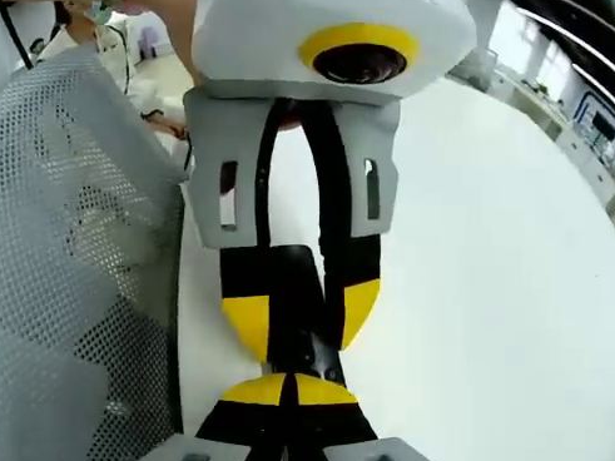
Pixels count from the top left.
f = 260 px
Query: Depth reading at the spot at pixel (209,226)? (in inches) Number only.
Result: 4.3
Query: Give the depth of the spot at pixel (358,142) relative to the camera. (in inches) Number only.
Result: 4.6
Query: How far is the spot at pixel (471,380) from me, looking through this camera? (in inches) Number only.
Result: 5.9
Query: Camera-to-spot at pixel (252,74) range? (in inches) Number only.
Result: 2.8
